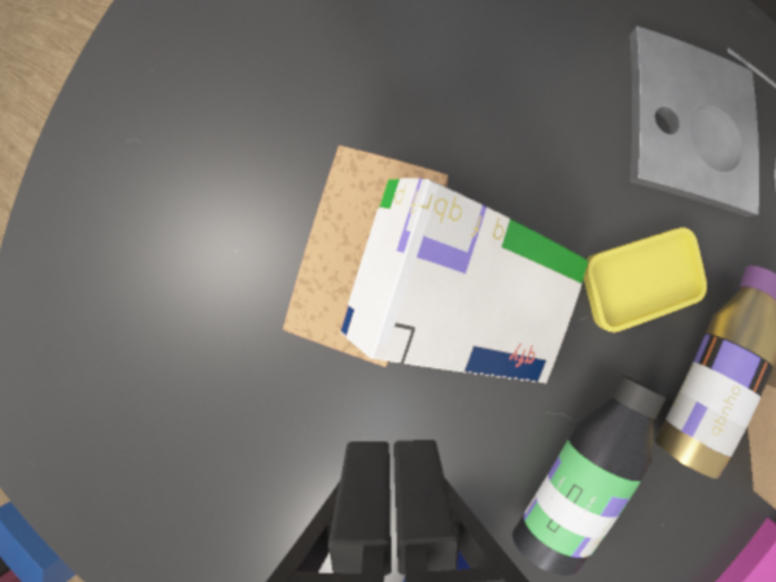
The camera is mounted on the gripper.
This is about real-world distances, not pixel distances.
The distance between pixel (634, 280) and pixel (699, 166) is 8.6 centimeters.
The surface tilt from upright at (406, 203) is 38 degrees.
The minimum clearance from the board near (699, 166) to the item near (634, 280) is 2.2 centimeters.
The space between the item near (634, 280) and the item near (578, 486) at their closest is 2.5 centimeters.
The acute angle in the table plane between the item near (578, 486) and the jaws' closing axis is 66 degrees.
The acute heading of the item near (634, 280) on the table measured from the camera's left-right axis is 18 degrees.
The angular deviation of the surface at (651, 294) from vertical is 90 degrees.
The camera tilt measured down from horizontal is 81 degrees.
